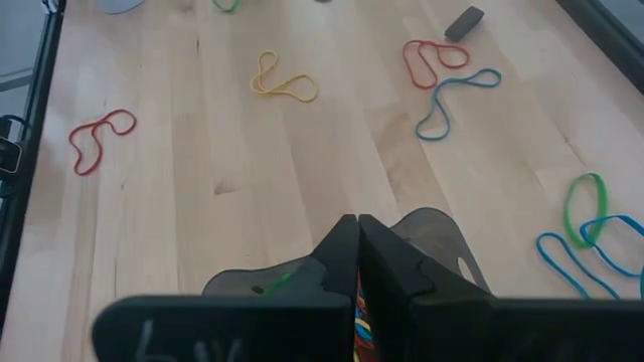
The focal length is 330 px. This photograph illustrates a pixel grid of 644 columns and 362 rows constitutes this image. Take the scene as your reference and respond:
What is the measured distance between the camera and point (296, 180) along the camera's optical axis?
0.354m

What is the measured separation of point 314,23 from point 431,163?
0.268m

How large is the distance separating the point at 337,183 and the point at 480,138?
16.1 cm

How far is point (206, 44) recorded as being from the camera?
1.543 ft

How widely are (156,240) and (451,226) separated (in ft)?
0.961

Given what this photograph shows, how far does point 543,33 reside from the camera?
1.308 feet

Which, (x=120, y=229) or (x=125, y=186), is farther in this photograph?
(x=125, y=186)

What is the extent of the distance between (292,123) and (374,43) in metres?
0.159

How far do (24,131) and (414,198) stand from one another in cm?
50.7

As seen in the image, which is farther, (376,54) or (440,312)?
(376,54)

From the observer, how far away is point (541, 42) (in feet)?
1.290

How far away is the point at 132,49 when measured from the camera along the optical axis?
1.603ft

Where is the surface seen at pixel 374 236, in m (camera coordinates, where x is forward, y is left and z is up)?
(0.087, -0.014, -0.015)

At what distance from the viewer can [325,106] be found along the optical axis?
39.4 centimetres

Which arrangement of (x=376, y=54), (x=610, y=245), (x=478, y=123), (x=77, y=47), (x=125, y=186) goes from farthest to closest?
(x=77, y=47)
(x=376, y=54)
(x=125, y=186)
(x=478, y=123)
(x=610, y=245)

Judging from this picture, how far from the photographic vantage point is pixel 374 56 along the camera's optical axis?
419mm

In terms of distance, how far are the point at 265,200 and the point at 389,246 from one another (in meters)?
0.280

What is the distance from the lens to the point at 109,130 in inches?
16.66

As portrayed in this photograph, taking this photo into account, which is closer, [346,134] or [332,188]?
[332,188]

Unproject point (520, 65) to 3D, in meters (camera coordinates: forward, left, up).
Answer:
(0.382, -0.237, 0.134)

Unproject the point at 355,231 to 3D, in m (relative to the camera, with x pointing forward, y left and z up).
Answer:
(0.093, -0.010, -0.015)

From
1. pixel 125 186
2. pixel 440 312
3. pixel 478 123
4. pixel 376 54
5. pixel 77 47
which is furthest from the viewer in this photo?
pixel 77 47

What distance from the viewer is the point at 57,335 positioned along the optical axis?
0.314 meters
